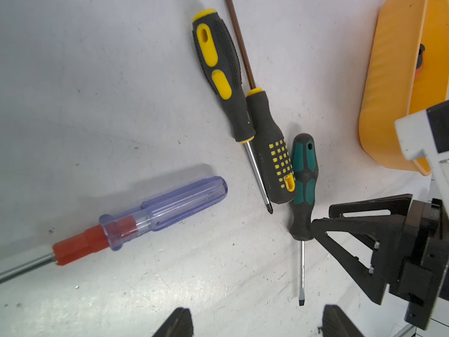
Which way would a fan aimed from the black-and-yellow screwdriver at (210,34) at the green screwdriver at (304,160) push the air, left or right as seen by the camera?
right

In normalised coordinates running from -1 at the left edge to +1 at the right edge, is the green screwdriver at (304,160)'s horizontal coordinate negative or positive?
positive

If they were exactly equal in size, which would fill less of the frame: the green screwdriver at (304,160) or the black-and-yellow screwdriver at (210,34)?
the green screwdriver

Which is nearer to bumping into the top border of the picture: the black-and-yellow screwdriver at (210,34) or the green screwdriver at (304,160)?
the black-and-yellow screwdriver

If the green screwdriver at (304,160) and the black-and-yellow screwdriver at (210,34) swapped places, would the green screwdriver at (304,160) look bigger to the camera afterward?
yes

